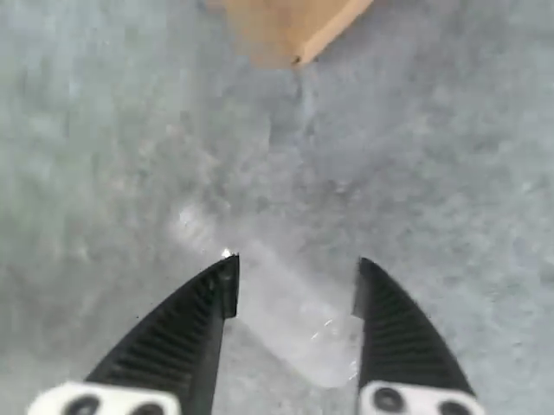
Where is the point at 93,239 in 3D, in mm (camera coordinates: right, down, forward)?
(-89, 14, 182)

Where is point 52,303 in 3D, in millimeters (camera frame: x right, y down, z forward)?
(-112, 46, 189)

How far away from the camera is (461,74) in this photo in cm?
19.1

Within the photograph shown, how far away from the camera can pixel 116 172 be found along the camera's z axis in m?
0.17

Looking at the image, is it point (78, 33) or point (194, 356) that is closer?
point (194, 356)

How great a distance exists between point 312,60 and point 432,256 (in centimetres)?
12.9

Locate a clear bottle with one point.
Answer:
[299,332]

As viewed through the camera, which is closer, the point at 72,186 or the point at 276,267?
the point at 72,186

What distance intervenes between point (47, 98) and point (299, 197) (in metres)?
0.12

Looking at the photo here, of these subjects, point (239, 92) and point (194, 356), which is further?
point (239, 92)

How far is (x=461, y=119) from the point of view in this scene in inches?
7.82

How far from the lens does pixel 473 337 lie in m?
0.26

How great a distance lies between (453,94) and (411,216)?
0.07m

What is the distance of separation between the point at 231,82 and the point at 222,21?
2.4cm

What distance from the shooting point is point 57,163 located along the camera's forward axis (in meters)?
0.17

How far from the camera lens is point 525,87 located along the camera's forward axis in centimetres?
19.9

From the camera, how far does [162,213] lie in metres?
0.18

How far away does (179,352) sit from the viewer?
0.09 metres
